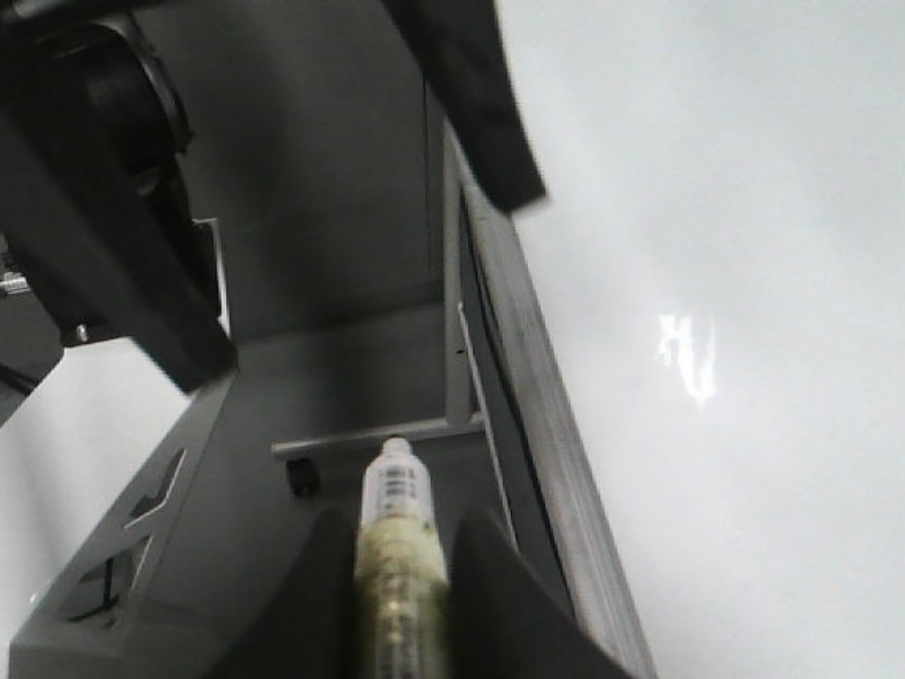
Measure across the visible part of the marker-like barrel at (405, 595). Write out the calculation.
Real span ≈ 1.1 cm
Edges: (357, 598), (446, 594)
Span in the image = √((446 − 357)² + (598 − 594)²) = 89 px
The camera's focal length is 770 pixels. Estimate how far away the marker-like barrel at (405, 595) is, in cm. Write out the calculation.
Depth = focal length × real span ÷ span in the image = 770 × 1.1 ÷ 89 = 9.5 cm
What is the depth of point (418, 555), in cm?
10.0
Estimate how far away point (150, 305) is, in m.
0.116
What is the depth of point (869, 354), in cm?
27.8
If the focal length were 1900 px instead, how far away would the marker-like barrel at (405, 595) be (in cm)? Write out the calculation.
Depth = focal length × real span ÷ span in the image = 1900 × 1.1 ÷ 89 = 23.5 cm
